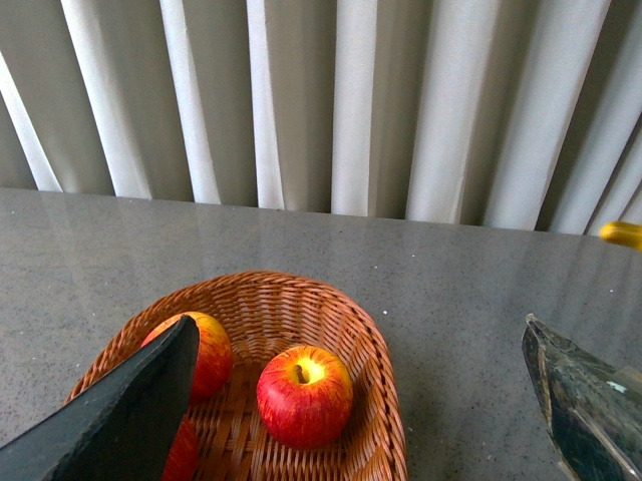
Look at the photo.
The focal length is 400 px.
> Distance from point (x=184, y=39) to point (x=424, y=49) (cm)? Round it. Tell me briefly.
I'd say 34 centimetres.
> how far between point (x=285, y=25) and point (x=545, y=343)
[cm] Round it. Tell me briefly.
The distance is about 56 centimetres.
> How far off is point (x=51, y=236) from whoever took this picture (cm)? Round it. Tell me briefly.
It's about 63 centimetres away.
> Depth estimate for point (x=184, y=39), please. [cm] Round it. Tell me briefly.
Approximately 55 centimetres.
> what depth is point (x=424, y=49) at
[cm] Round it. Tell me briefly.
Roughly 55 centimetres.
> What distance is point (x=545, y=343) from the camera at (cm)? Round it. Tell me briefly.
9 centimetres from the camera.
